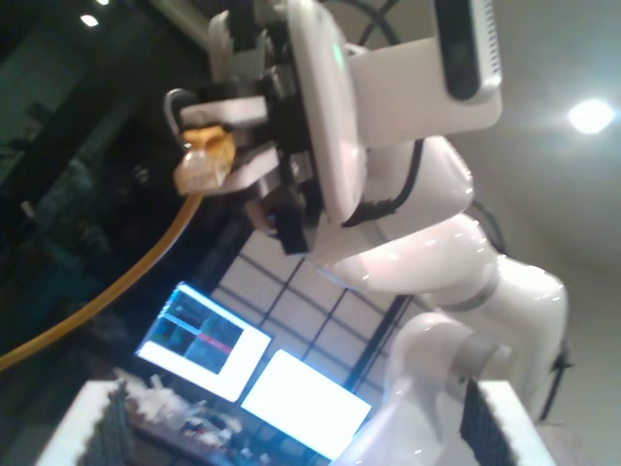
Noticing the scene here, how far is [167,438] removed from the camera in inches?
65.28

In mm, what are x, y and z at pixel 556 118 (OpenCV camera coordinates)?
(1027, -497, 2504)

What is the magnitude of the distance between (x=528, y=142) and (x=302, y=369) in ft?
4.899

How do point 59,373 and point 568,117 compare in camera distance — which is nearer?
point 59,373

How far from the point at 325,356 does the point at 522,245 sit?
158.8 cm

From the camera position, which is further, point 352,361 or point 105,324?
point 352,361

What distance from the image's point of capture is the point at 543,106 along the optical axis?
2.471m

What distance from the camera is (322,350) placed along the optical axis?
2474 mm

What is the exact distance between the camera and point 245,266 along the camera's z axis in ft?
7.783

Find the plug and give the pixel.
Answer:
(198, 167)

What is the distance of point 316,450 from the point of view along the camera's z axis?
7.394 ft

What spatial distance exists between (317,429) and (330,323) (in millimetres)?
436

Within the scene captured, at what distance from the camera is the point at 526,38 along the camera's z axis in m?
2.211

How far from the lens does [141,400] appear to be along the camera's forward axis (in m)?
1.777

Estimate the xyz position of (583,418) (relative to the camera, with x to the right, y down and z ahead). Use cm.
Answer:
(135.1, 90.0, 296.6)

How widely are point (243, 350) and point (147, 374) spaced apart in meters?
0.332

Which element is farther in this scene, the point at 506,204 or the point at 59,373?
the point at 506,204

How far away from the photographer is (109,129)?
94.77 inches
